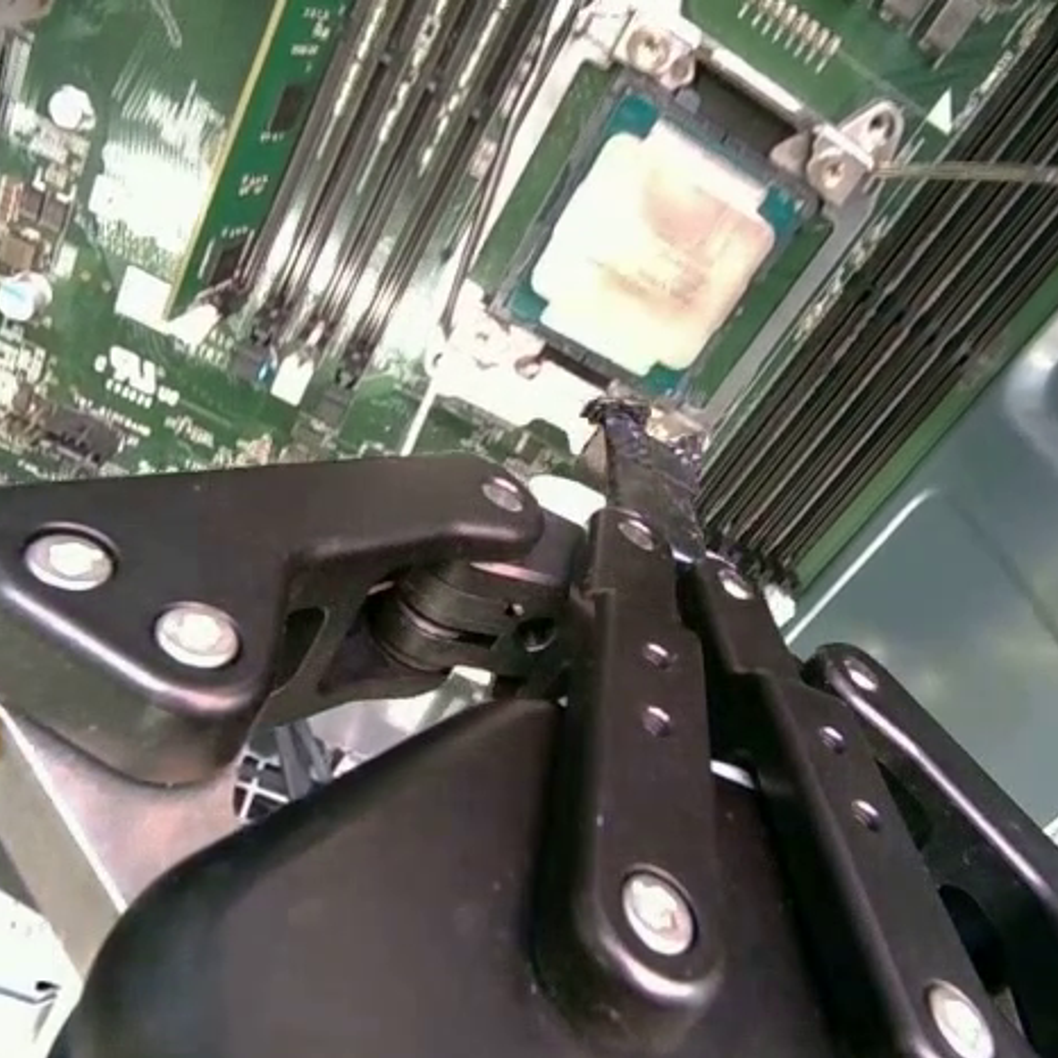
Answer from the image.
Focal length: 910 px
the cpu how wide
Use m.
It's about 0.047 meters across.

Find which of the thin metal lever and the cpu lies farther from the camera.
The cpu is the more distant one.

